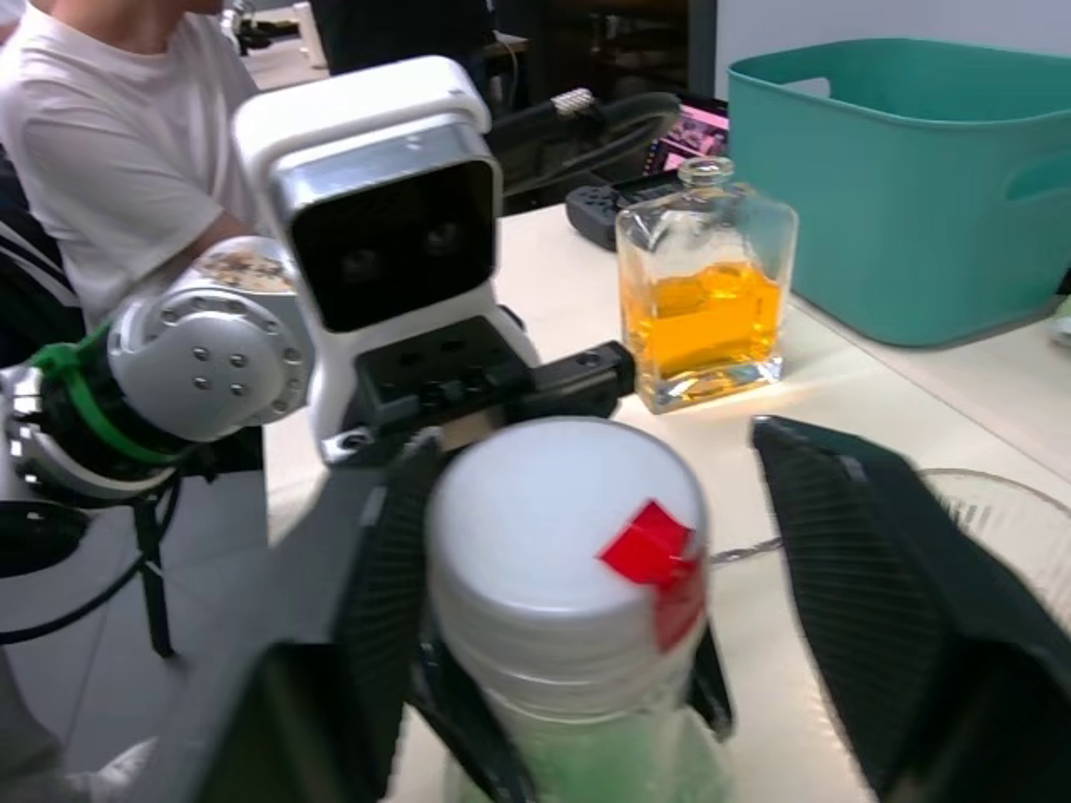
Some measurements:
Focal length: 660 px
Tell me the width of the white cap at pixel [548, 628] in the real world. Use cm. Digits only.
3.7
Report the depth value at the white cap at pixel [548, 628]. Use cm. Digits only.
8.1
